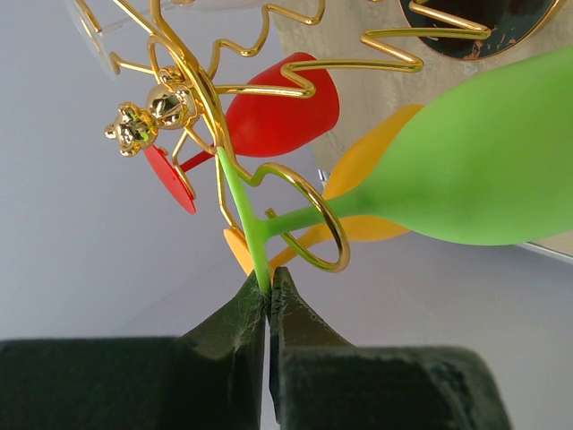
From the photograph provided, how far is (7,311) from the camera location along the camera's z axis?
1.666 feet

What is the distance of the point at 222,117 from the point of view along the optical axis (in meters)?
0.169

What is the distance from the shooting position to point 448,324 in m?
0.422

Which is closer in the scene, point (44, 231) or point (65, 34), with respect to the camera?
point (65, 34)

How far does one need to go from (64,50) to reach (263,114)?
34.0 cm

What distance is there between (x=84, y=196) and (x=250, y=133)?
347 mm

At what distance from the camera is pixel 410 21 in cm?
36.0

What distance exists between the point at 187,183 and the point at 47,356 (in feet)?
0.811

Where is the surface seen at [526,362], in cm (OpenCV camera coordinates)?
(24.6, 15.0, 35.9)

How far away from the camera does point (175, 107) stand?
17.9 cm

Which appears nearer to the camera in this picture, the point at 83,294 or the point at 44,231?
the point at 44,231

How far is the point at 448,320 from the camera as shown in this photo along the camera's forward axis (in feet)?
1.401

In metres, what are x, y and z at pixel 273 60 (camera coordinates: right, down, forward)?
(-0.031, -0.277, 0.611)

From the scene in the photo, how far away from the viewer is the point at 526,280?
0.428 meters

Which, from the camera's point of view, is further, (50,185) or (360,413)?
(50,185)

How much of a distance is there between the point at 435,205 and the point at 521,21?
0.827 ft

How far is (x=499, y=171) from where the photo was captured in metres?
0.125
